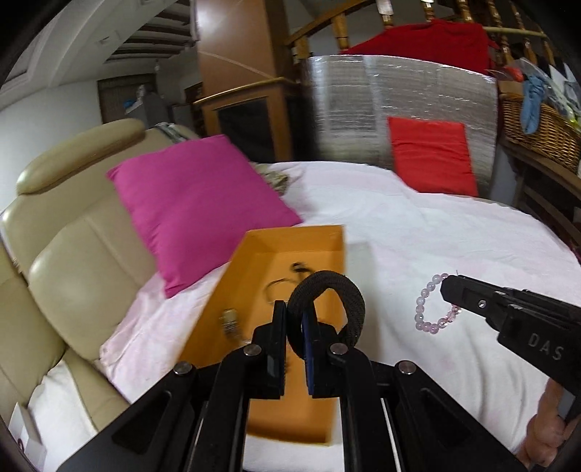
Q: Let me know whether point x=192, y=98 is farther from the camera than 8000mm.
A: No
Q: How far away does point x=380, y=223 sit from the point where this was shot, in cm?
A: I'd say 53.9cm.
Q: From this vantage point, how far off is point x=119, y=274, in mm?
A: It's about 386mm away.
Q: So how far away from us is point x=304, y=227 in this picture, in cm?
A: Approximately 43.2cm.
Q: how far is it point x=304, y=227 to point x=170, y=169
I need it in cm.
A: Roughly 33.4cm.
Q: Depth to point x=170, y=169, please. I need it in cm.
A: It's about 43.4cm away.
